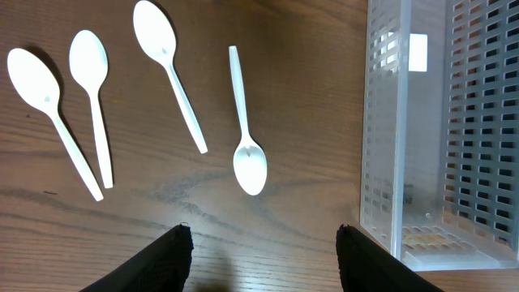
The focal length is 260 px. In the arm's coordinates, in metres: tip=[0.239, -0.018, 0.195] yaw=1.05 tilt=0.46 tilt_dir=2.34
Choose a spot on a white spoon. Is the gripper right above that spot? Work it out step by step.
White spoon: at (249, 161)
Where the gripper would land: (236, 173)
Offset right in the image ≈ 0.015 m
Offset up in the image ≈ 0.014 m
Image right, in the arm's axes = (cos(yaw), sin(yaw)) = (cos(1.05), sin(1.05)) = (0.498, 0.867)
Image up, in the arm's axes = (-sin(yaw), cos(yaw)) = (-0.867, 0.498)
Move = offset right × image right + offset up × image up = 0.015 × (0.498, 0.867) + 0.014 × (-0.867, 0.498) = (-0.005, 0.020) m
Goal = tip + move = (0.239, -0.018) + (-0.005, 0.020) = (0.234, 0.002) m
Distance to move = √((-0.005)² + 0.020²) = 0.021 m
Lined up (within 0.02 m)? 0.021 ≥ 0.02, so no
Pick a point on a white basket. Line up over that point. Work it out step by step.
White basket: at (440, 191)
Where the gripper would land: (236, 173)
Offset right in the image ≈ 0.252 m
Offset up in the image ≈ -0.024 m
Image right, in the arm's axes = (cos(yaw), sin(yaw)) = (cos(1.05), sin(1.05)) = (0.498, 0.867)
Image up, in the arm's axes = (-sin(yaw), cos(yaw)) = (-0.867, 0.498)
Move = offset right × image right + offset up × image up = 0.252 × (0.498, 0.867) + (-0.024) × (-0.867, 0.498) = (0.146, 0.207) m
Goal = tip + move = (0.239, -0.018) + (0.146, 0.207) = (0.385, 0.189) m
Distance to move = √(0.146² + 0.207²) = 0.253 m
Already lined up (within 0.02 m)? 0.253 ≥ 0.02, so no
